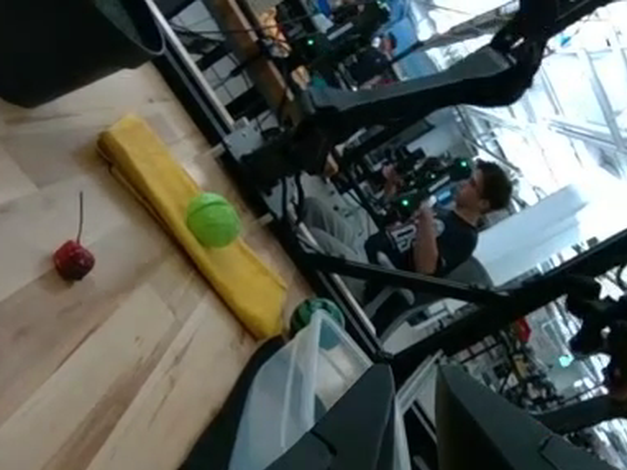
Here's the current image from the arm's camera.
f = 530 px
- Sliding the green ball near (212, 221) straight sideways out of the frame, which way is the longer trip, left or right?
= right
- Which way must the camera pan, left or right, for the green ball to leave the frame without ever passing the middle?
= right
